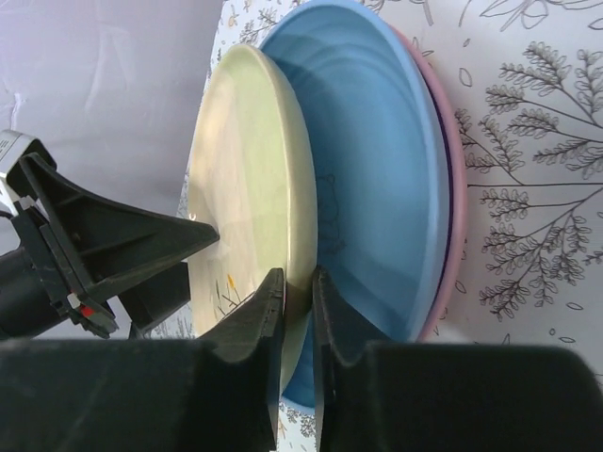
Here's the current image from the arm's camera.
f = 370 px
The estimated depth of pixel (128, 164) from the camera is 39.1 cm.
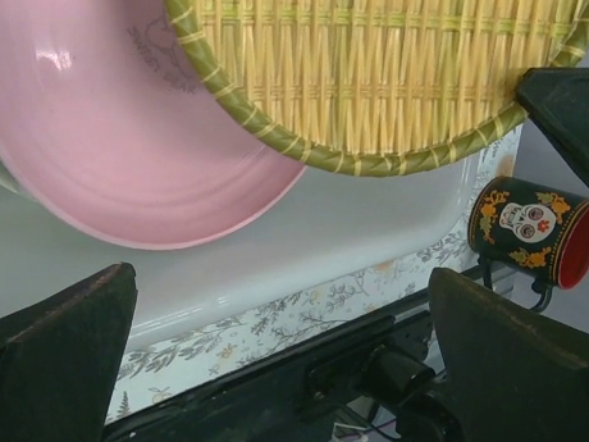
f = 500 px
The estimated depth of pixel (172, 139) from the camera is 23.5 cm.
